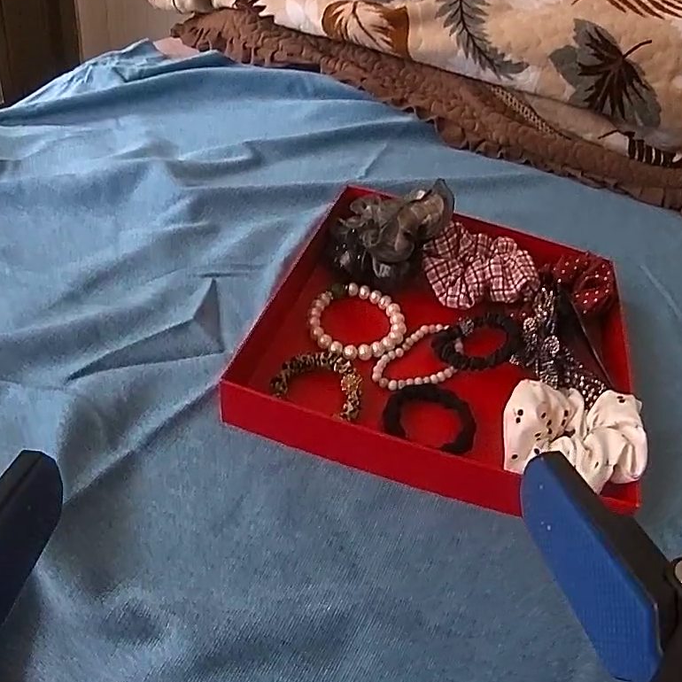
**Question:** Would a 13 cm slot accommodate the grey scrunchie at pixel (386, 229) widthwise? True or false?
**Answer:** True

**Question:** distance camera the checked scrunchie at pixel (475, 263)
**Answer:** I'd say 37 cm.

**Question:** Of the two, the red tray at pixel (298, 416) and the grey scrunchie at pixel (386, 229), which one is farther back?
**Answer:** Looks like the grey scrunchie.

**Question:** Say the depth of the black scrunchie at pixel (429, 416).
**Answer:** The depth is 31 cm.

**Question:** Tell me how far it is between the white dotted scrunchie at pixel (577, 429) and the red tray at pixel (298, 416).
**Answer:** About 16 cm, straight-line.

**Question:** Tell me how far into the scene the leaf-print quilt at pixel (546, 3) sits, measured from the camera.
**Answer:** The leaf-print quilt at pixel (546, 3) sits about 52 cm away.

